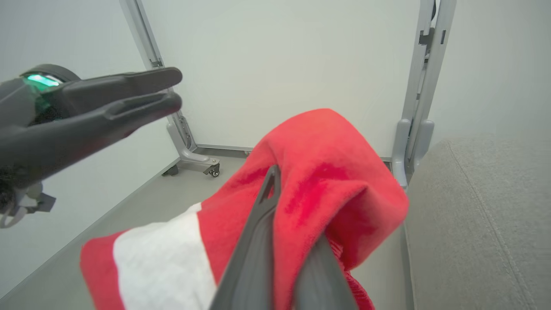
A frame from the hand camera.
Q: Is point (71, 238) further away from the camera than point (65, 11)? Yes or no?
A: yes
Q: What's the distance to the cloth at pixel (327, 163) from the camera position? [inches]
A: 3.5 in
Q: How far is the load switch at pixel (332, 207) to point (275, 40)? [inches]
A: This photo doesn't show any load switch.
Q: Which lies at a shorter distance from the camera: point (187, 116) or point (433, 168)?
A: point (433, 168)
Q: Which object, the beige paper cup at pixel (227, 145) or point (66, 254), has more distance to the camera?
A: I can't tell, because I don't see any beige paper cup.
